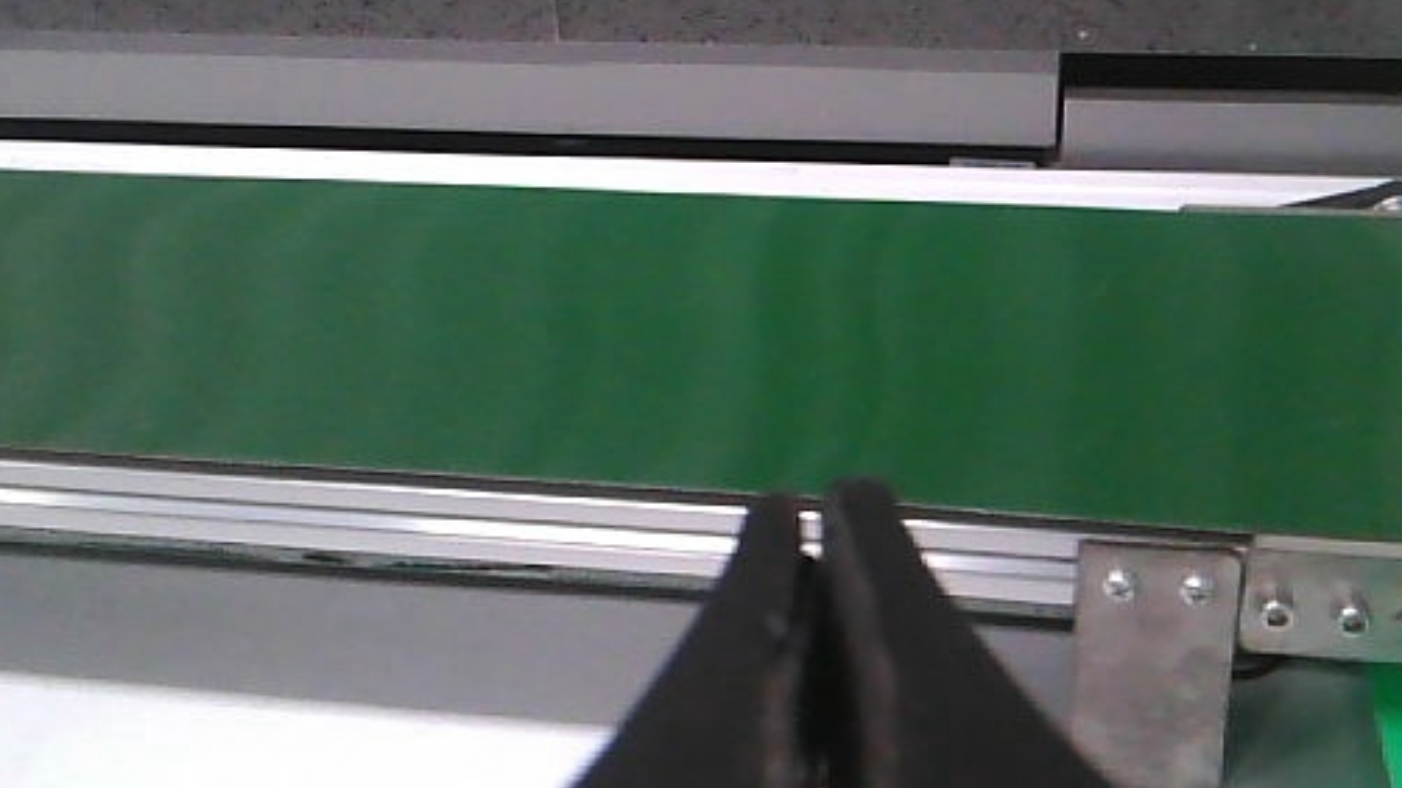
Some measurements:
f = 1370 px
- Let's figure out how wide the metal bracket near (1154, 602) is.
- approximately 3.3 cm
